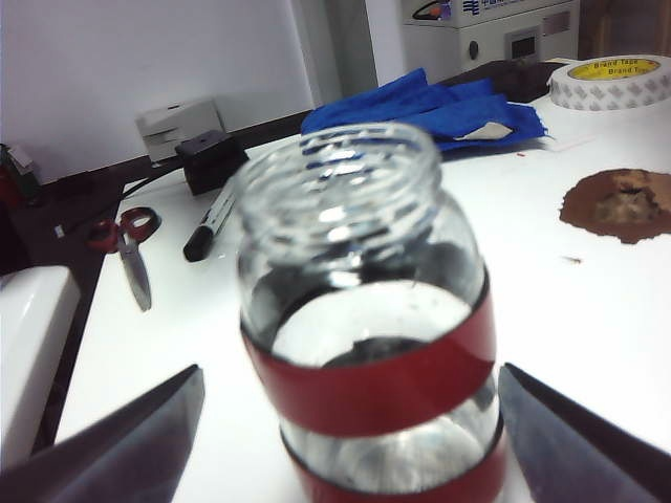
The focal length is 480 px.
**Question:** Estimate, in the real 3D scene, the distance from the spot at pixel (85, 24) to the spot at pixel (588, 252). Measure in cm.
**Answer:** About 318 cm, straight-line.

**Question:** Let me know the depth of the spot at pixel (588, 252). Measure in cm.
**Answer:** Its depth is about 26 cm.

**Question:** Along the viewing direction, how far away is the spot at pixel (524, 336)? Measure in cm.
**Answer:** It's roughly 22 cm from the lens.

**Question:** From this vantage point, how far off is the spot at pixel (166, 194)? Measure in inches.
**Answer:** 20 in from the camera.

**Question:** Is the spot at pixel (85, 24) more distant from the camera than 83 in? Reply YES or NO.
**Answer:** YES

